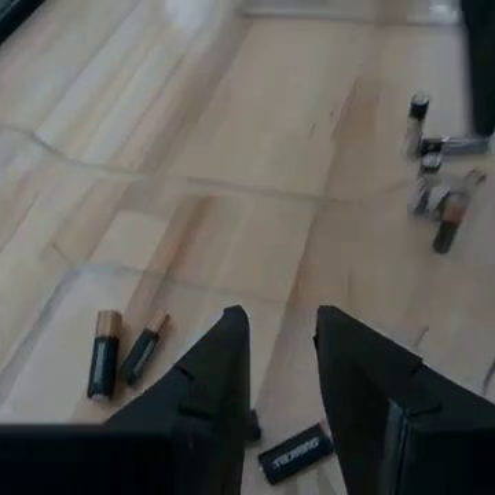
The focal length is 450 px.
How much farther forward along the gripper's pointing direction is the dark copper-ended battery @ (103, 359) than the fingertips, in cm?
That'd be 10.7cm.
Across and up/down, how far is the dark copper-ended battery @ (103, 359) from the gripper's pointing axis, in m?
Move 0.080m to the left and 0.080m down.
